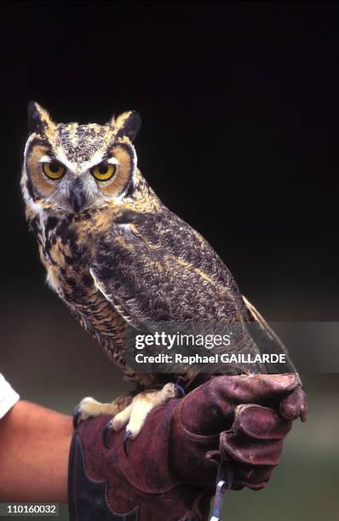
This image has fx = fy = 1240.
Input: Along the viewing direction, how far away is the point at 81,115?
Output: approx. 1.47 m
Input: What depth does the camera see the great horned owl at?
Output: approx. 1.31 m
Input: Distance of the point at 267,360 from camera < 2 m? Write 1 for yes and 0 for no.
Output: 1
